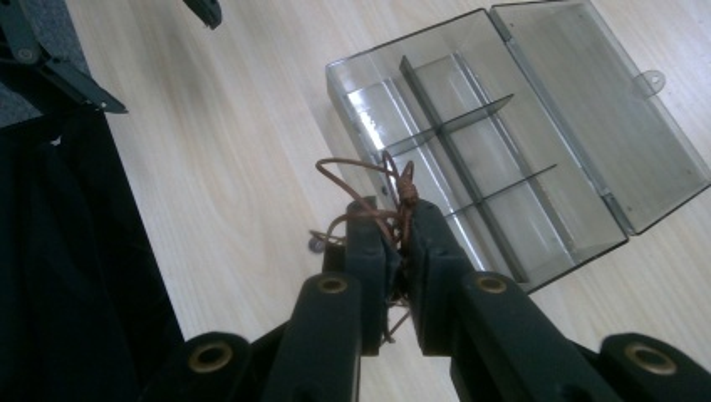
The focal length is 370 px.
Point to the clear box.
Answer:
[495, 158]

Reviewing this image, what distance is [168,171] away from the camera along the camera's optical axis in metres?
0.262

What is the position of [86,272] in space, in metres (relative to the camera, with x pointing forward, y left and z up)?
(0.285, 0.212, -0.056)

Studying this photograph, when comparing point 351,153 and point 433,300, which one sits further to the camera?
point 351,153

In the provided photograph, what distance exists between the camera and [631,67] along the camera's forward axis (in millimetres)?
301

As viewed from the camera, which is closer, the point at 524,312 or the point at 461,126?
the point at 524,312

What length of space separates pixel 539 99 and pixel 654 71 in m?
0.135

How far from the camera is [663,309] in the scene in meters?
0.257

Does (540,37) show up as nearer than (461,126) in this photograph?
No

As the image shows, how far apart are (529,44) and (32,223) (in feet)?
1.410

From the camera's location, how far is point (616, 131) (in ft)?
0.940

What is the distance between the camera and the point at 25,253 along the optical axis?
0.922 feet

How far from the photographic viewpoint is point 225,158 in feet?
0.875

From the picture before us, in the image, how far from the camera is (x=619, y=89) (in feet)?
0.969

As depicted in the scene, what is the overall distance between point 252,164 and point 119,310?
16.2cm

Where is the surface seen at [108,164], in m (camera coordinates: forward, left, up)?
(0.319, 0.218, 0.032)

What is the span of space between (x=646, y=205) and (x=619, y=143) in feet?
0.169

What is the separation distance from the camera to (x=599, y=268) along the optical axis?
26.1 centimetres
